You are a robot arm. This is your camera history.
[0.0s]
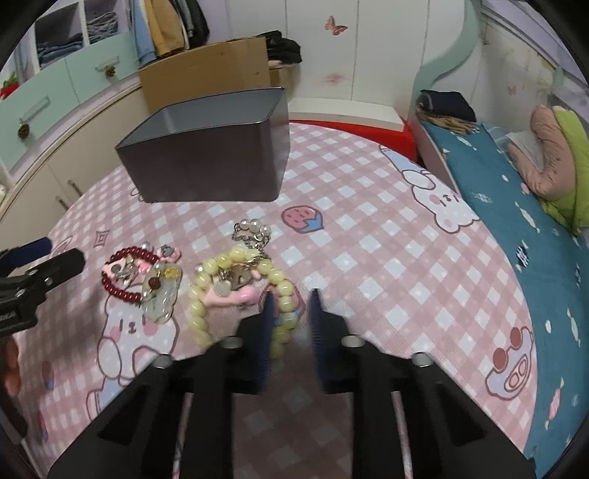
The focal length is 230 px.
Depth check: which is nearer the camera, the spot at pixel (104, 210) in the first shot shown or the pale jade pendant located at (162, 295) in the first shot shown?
Of the spot at pixel (104, 210) in the first shot shown and the pale jade pendant located at (162, 295) in the first shot shown, the shallower in depth is the pale jade pendant located at (162, 295) in the first shot shown.

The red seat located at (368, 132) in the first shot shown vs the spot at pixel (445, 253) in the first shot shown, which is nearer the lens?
Of the red seat located at (368, 132) in the first shot shown and the spot at pixel (445, 253) in the first shot shown, the lower depth value goes to the spot at pixel (445, 253) in the first shot shown.

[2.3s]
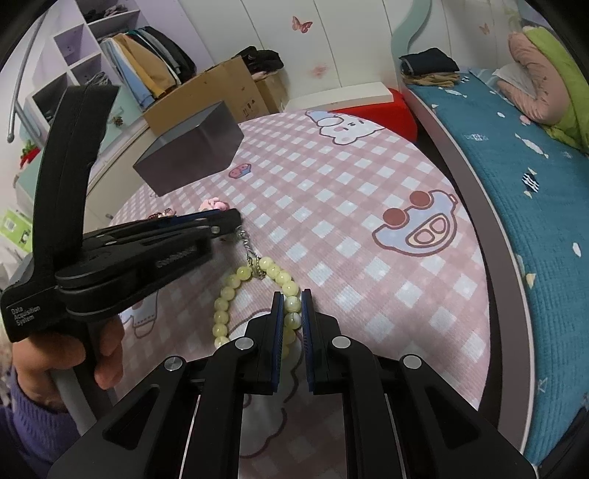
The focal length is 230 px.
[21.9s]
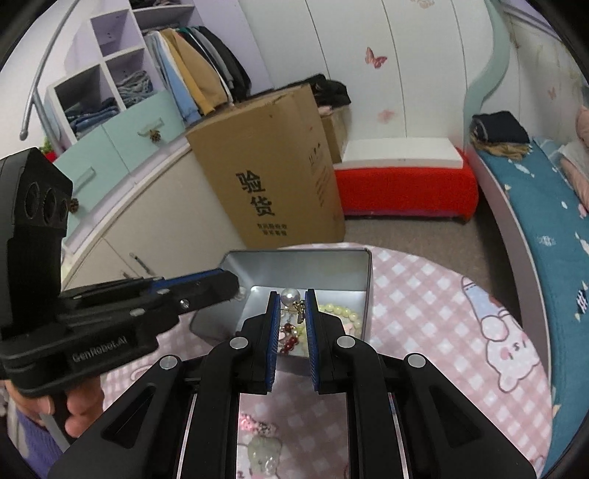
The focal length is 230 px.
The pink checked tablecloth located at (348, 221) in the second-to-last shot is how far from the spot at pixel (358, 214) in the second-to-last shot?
The spot at pixel (358, 214) in the second-to-last shot and the pink checked tablecloth located at (348, 221) in the second-to-last shot are 0.009 m apart.

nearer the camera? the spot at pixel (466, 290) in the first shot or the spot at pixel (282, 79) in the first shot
Between the spot at pixel (466, 290) in the first shot and the spot at pixel (282, 79) in the first shot, the one that comes first in depth is the spot at pixel (466, 290) in the first shot.

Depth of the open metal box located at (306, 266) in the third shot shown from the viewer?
The depth at the open metal box located at (306, 266) in the third shot shown is 0.212 m.

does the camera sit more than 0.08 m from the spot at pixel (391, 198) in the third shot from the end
Yes.

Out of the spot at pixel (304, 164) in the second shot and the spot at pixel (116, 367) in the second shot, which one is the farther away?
Between the spot at pixel (304, 164) in the second shot and the spot at pixel (116, 367) in the second shot, the more distant from the lens is the spot at pixel (304, 164) in the second shot.

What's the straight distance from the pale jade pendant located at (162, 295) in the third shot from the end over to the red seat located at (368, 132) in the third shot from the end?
The direct distance between the pale jade pendant located at (162, 295) in the third shot from the end and the red seat located at (368, 132) in the third shot from the end works out to 1.164 m.

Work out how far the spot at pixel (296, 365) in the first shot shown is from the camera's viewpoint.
The spot at pixel (296, 365) in the first shot shown is at a depth of 0.108 m.

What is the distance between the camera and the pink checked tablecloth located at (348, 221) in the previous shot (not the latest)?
Seen from the camera, the pink checked tablecloth located at (348, 221) in the previous shot (not the latest) lies at a depth of 0.153 m.

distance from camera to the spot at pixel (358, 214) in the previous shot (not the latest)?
The distance between the lens and the spot at pixel (358, 214) in the previous shot (not the latest) is 0.153 m.

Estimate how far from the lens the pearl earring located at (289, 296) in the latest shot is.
The pearl earring located at (289, 296) in the latest shot is at a depth of 0.131 m.

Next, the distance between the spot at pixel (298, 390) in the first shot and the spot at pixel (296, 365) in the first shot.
The 3D distance between the spot at pixel (298, 390) in the first shot and the spot at pixel (296, 365) in the first shot comes to 0.014 m.

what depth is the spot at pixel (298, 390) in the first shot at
The spot at pixel (298, 390) in the first shot sits 0.099 m from the camera.

